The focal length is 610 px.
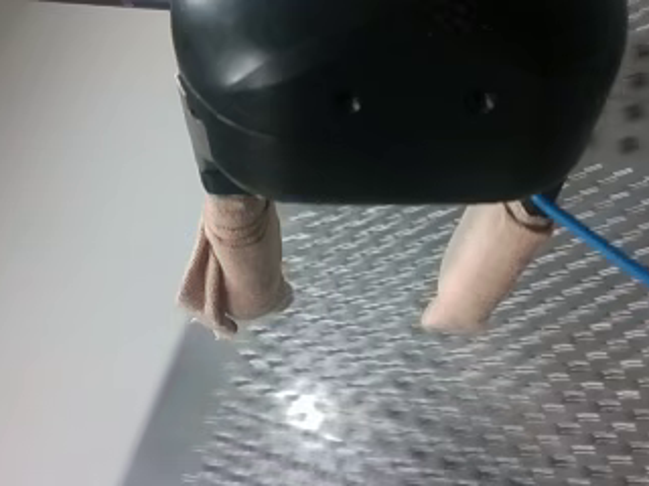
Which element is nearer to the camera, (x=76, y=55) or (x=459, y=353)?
(x=459, y=353)

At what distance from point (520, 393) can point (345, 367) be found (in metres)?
0.114

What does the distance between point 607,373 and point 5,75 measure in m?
0.652

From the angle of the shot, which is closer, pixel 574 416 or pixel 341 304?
pixel 574 416

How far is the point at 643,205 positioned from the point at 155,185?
39.2cm

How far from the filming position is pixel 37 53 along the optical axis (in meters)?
0.680

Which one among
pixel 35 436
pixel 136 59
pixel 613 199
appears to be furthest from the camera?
pixel 136 59

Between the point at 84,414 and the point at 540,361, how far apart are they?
32.8 centimetres

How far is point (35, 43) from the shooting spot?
0.690 meters

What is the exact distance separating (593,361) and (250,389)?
226 millimetres

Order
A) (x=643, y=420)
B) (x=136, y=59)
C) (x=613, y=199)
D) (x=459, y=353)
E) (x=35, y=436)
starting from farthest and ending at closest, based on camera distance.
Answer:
(x=136, y=59) → (x=35, y=436) → (x=613, y=199) → (x=459, y=353) → (x=643, y=420)

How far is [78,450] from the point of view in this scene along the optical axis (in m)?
0.446

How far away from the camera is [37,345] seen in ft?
1.639

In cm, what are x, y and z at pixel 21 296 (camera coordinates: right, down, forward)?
(-25.8, 4.6, 52.8)

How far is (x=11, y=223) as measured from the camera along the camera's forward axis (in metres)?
0.572

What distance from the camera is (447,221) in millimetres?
454

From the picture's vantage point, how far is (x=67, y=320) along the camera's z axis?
50.4 centimetres

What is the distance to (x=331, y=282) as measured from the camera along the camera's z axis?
17.83 inches

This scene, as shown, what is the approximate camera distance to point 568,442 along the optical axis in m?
0.362

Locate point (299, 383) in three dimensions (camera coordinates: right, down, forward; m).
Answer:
(-0.017, 0.097, 0.422)

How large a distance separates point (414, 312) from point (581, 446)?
0.131 m

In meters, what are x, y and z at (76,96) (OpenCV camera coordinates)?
(-0.252, -0.149, 0.634)

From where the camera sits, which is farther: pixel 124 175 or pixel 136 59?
pixel 136 59
